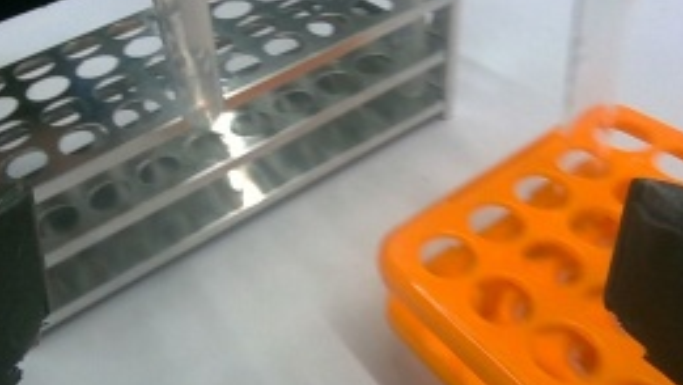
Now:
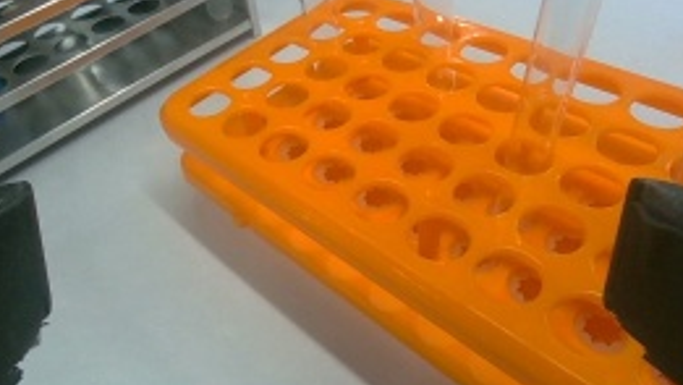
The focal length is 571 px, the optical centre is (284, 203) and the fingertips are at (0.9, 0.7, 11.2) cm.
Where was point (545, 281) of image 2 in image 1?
out of view
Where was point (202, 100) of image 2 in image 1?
[429, 243]
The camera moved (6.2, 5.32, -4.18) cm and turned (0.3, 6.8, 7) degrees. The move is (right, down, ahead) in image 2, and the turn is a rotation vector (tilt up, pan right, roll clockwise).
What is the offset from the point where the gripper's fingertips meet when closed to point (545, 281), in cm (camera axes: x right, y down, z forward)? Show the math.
Same point in image 1: out of view, so can't triangulate
Depth ≈ 15.0 cm
Right of the camera = (x − centre x) × depth ÷ focal length = (545 − 284) × 15.0 ÷ 571 = 6.9 cm
Down from the camera = (y − centre y) × depth ÷ focal length = (281 − 203) × 15.0 ÷ 571 = 2.0 cm
From the fingertips = (right, down, depth) − fingertips = (6.9, 2.0, 15.0) − (0.9, 0.7, 11.2) = (6.0, 1.3, 3.8) cm
Between the fingers? no
